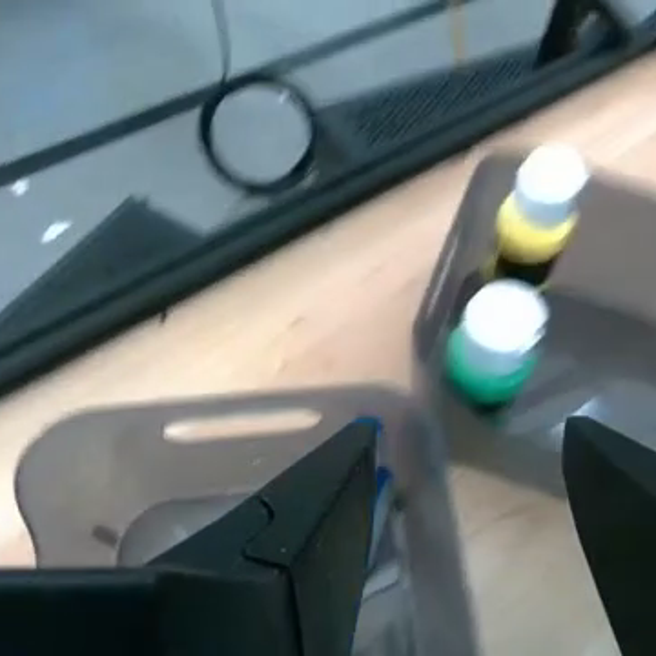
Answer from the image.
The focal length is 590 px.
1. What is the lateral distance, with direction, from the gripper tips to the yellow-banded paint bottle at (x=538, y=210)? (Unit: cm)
4.4 right
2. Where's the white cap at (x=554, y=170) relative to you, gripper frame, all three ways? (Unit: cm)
5.0 right, 3.6 up, 16.1 forward
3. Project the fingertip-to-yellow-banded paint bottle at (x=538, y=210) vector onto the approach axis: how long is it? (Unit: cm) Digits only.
15.9
